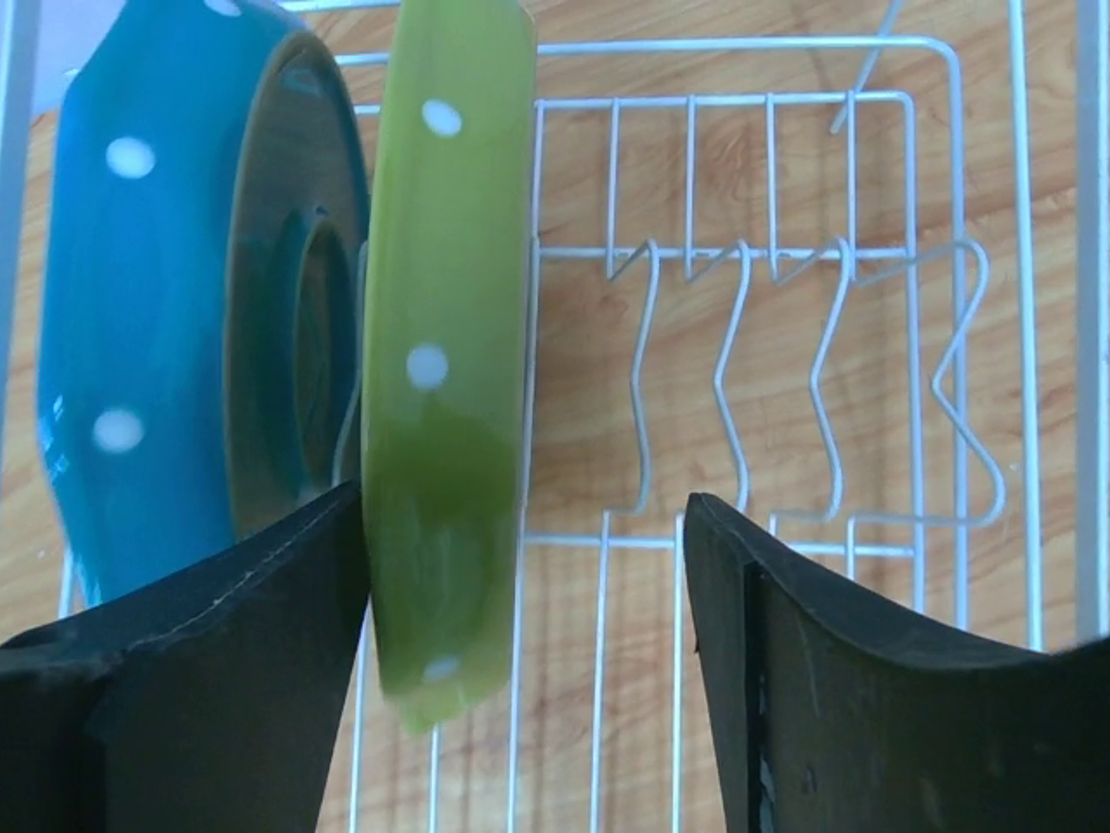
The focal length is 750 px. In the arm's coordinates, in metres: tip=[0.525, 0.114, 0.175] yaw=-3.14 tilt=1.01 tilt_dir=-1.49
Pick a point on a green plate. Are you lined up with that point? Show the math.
Green plate: pixel (443, 372)
Where the gripper would land if lowered straight down: (526, 502)
Gap right in the picture ≈ -0.006 m
Gap up in the picture ≈ 0.020 m
Picture right, in the arm's axes = (cos(yaw), sin(yaw)) = (cos(-3.14), sin(-3.14)) = (-1.000, -0.002)
Picture up, in the arm's axes = (-sin(yaw), cos(yaw)) = (0.002, -1.000)
Move = gap right × picture right + gap up × picture up = -0.006 × (-1.000, -0.002) + 0.020 × (0.002, -1.000) = (0.006, -0.020) m
New position = tip + move = (0.525, 0.114) + (0.006, -0.020) = (0.531, 0.094) m
Length of the move = √(0.006² + (-0.020)²) = 0.021 m
Lined up (within 0.02 m)? 0.021 ≥ 0.02, so no
